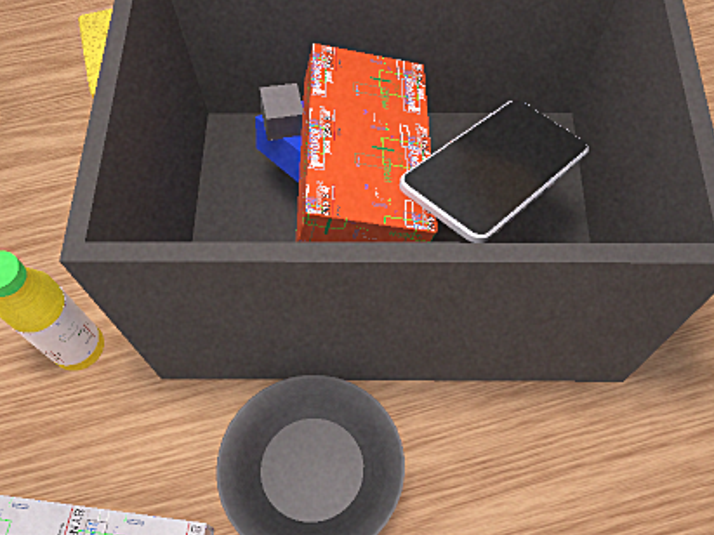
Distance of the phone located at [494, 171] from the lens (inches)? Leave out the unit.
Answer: 20.4
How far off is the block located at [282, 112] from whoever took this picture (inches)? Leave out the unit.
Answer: 22.8
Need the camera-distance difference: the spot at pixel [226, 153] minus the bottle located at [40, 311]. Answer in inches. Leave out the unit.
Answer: 7.6
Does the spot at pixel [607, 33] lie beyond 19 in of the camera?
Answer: Yes
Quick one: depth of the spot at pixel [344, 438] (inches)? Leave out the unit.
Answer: 22.9
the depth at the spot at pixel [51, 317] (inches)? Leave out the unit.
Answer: 21.2
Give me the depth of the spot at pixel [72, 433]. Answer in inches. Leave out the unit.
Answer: 23.4
